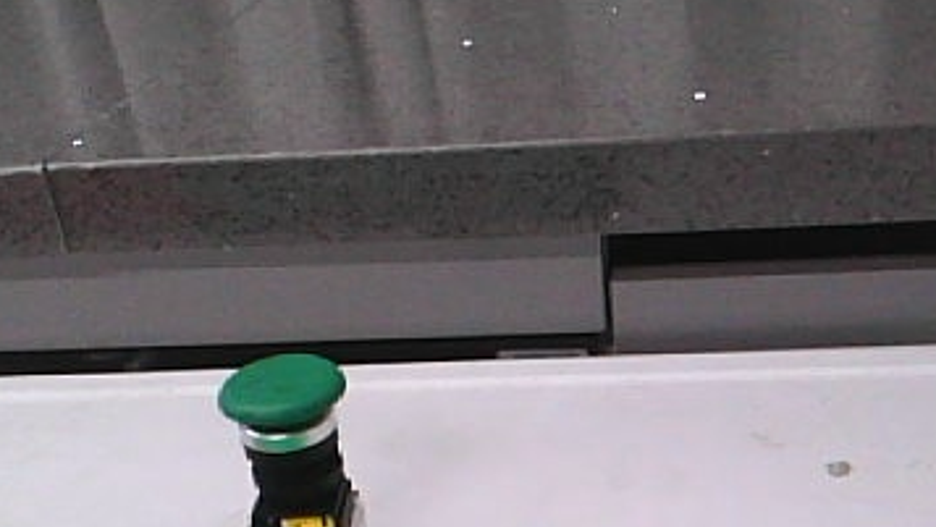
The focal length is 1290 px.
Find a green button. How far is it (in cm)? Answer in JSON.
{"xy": [281, 391], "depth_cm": 38.7}
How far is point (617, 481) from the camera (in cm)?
47.1
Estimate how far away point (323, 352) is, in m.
0.584
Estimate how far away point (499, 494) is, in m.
0.470
